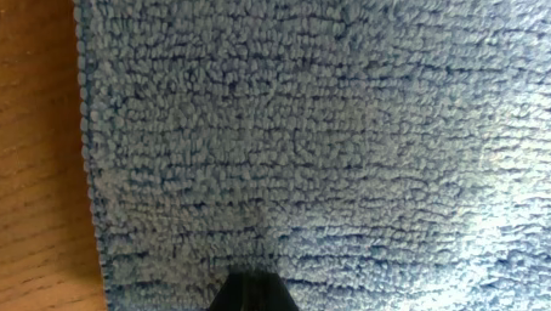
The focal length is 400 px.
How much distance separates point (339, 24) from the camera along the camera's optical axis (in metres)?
0.077

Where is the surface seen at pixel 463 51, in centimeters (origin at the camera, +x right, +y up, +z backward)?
(3.7, 2.1, -8.1)

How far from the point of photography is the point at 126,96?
0.251ft

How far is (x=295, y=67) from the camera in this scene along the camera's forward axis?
0.256ft

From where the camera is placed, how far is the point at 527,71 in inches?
3.30

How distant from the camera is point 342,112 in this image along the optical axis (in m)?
0.082

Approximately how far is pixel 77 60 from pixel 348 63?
0.176 feet

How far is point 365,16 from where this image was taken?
0.252ft

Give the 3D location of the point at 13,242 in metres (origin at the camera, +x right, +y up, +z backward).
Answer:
(-0.059, -0.020, -0.085)

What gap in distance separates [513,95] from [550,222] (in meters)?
0.034

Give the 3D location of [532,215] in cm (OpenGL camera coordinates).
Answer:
(6.0, -1.4, -9.6)

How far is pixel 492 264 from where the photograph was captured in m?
0.098

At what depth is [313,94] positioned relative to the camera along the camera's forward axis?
0.080m

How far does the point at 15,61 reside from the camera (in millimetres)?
73

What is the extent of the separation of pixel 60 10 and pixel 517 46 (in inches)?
3.56

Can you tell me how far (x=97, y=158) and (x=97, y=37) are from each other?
2.4 cm

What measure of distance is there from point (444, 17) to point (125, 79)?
0.209ft
